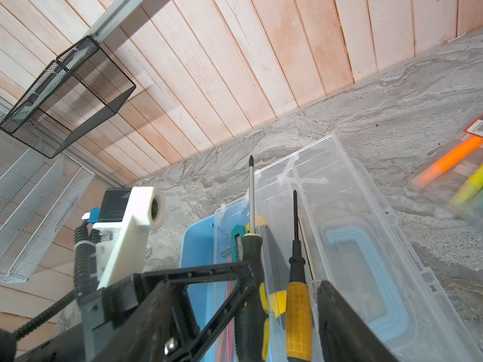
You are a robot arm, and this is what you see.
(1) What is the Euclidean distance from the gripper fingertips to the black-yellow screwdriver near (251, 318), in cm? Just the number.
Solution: 8
